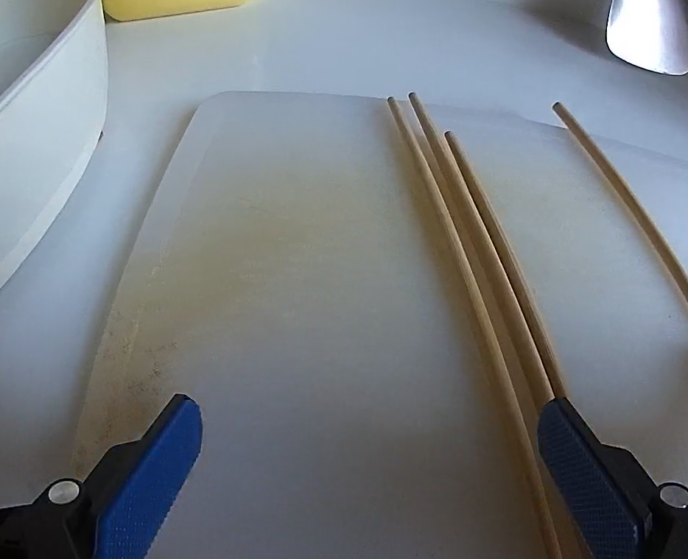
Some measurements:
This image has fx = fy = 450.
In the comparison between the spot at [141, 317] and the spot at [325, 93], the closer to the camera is the spot at [141, 317].
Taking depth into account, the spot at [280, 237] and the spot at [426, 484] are 10.0 cm apart.
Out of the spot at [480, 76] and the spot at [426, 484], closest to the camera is the spot at [426, 484].
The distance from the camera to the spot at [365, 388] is 13.8 cm.
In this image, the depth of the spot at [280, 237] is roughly 16.7 cm.
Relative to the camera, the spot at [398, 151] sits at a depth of 19.5 cm.
